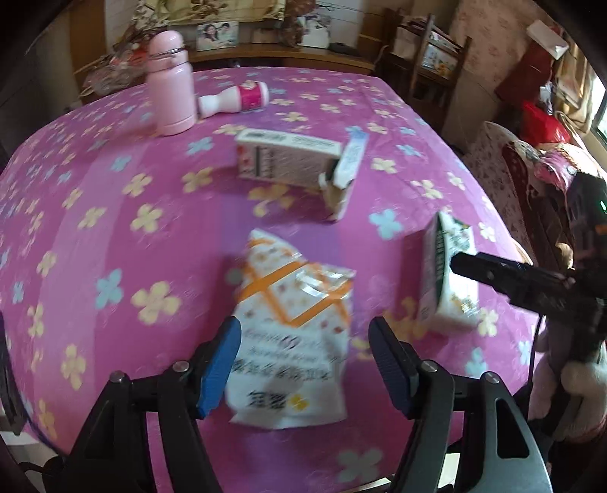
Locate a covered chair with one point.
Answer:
(505, 152)

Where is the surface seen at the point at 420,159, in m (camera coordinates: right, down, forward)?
(0.194, -0.168, 0.324)

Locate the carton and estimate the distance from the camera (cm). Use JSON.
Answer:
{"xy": [448, 281], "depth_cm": 16.2}

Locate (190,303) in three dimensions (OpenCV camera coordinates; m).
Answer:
(-0.088, 0.034, 0.164)

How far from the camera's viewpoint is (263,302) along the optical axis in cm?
14.2

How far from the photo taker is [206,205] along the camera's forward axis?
214 millimetres

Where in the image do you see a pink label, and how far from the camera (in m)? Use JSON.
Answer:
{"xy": [252, 96], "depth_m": 0.293}

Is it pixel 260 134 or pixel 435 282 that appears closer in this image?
pixel 435 282

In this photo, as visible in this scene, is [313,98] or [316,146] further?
[313,98]

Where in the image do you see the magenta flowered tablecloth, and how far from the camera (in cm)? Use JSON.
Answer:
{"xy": [114, 212], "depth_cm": 19.5}

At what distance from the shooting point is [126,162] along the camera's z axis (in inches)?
9.34

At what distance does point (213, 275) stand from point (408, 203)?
0.23 metres

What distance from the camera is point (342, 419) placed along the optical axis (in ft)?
0.42

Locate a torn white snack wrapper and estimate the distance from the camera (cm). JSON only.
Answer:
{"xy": [292, 315], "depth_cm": 14.4}

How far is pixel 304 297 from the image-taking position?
0.15m

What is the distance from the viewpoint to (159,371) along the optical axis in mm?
134

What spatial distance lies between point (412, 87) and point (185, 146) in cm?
138.5

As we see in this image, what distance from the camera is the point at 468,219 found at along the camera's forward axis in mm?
269

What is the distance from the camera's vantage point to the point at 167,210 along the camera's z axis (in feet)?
0.67

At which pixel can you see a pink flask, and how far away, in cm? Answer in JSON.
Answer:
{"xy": [171, 95], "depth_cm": 21.9}

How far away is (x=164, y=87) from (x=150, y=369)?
0.33 m

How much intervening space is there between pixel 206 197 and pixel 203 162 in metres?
0.07
